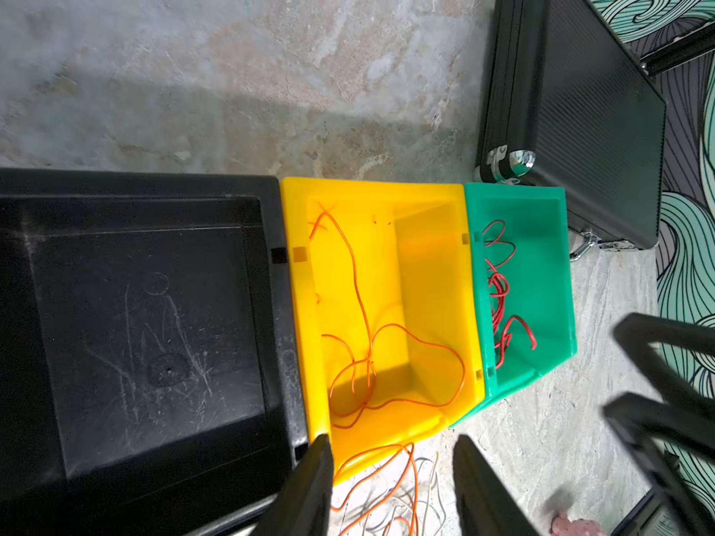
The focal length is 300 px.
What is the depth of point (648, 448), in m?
0.105
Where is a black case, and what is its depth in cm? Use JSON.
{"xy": [572, 105], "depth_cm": 29.7}
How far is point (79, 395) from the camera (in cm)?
15.9
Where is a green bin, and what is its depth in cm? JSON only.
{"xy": [536, 233], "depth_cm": 28.1}
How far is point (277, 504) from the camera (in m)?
0.066
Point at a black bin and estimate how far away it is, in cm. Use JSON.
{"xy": [137, 419], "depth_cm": 17.2}
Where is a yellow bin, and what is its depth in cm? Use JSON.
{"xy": [402, 224], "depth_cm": 24.8}
